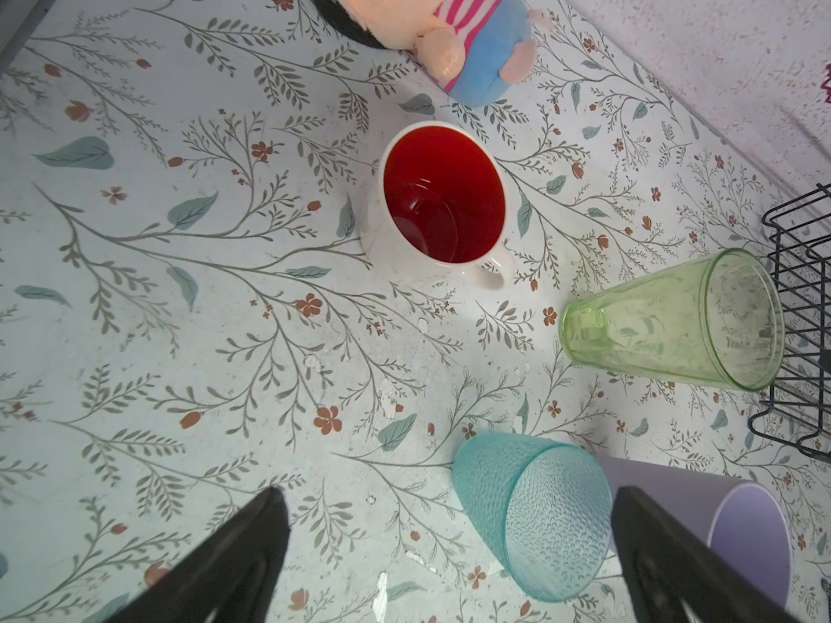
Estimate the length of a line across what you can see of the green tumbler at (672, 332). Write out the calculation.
Physical span ≈ 7.3 cm
Edge pixels: (667, 380), (680, 265)
Span in the image = √((680 − 667)² + (380 − 265)²) = 116 px
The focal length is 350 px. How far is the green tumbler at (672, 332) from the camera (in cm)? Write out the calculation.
Distance from the camera = focal length × physical span ÷ span in the image = 350 × 7.3 ÷ 116 = 22.0 cm
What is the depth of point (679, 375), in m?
0.230
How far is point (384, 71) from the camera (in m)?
0.289
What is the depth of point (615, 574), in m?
0.325
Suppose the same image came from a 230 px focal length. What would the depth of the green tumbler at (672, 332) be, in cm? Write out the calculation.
Distance from the camera = focal length × physical span ÷ span in the image = 230 × 7.3 ÷ 116 = 14.5 cm
